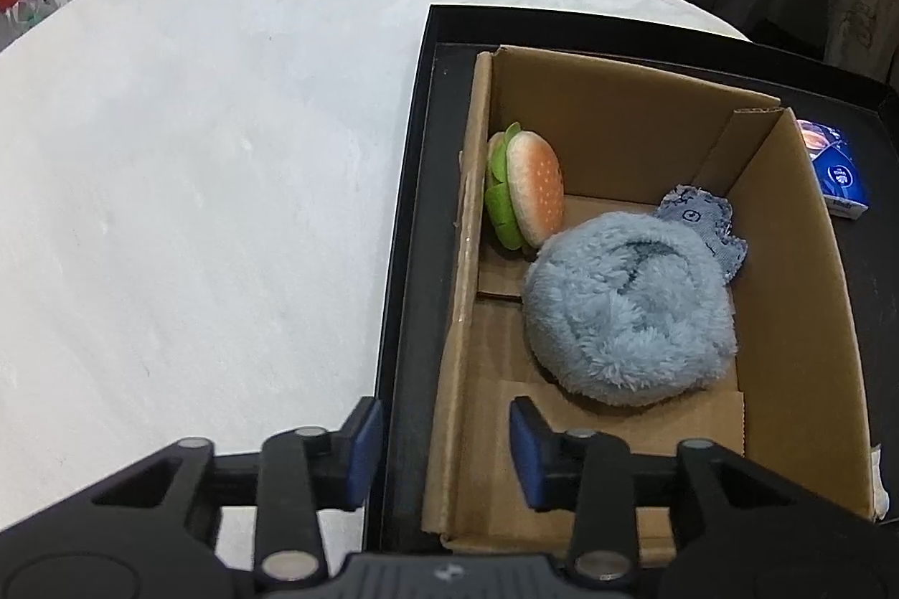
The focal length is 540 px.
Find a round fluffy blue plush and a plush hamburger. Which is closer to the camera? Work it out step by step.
Round fluffy blue plush: pixel (626, 300), depth: about 19.4 cm
Plush hamburger: pixel (523, 173), depth: about 22.5 cm
Comparison: 19.4 < 22.5
Closer: round fluffy blue plush
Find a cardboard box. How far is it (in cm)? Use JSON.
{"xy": [646, 132], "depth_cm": 23.8}
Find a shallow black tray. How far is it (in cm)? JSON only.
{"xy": [893, 303], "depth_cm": 26.8}
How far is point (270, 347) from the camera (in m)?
0.251
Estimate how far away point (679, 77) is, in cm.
21.1
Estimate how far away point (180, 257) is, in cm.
27.6
